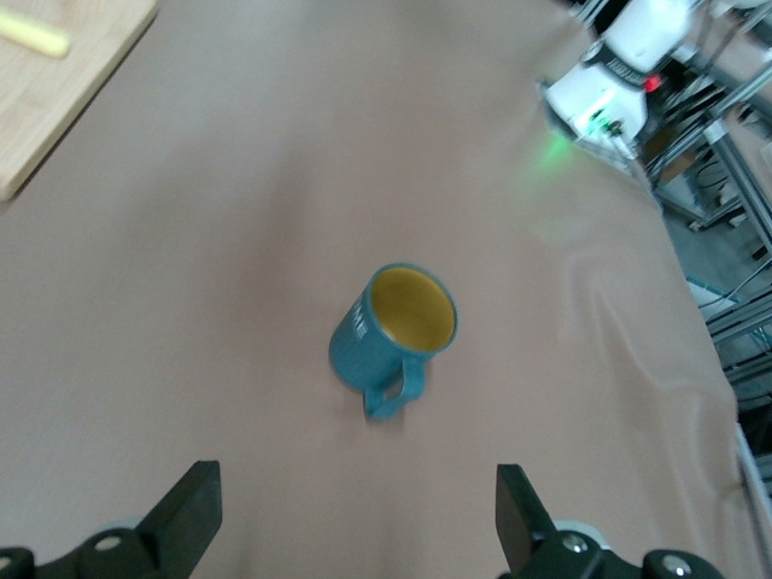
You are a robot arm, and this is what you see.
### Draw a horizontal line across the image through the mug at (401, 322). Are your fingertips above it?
no

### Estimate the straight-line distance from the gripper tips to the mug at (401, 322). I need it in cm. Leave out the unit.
24

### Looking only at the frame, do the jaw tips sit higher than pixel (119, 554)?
yes

